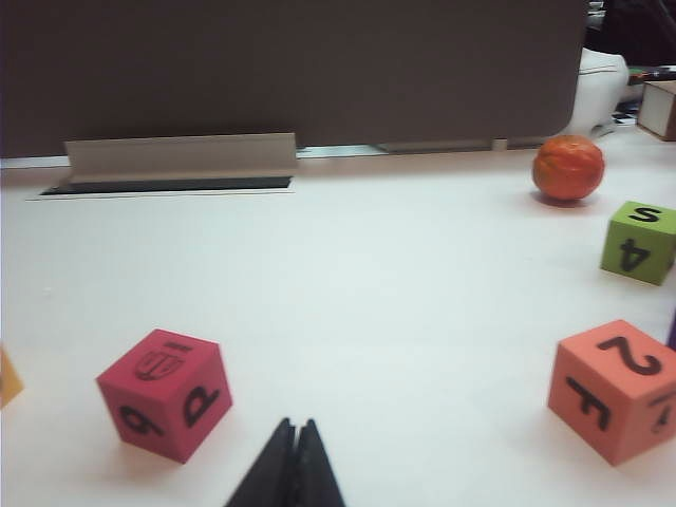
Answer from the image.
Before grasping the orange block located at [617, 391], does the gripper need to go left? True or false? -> False.
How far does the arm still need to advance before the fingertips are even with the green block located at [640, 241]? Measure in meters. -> ~0.293 meters.
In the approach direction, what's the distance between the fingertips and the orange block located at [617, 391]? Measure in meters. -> ~0.114 meters.
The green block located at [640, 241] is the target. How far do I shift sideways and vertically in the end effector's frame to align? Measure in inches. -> Right 9.9 inches, then down 4.8 inches.
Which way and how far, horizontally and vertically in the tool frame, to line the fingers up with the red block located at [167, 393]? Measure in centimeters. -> Left 9.0 centimeters, then down 12.1 centimeters.
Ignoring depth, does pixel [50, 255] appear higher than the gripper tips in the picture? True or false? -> True.
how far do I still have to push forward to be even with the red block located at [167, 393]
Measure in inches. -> ~4.7 inches.
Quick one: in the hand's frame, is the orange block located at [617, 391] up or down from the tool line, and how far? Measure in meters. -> Down 0.108 meters.
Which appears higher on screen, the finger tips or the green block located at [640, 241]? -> The green block located at [640, 241].
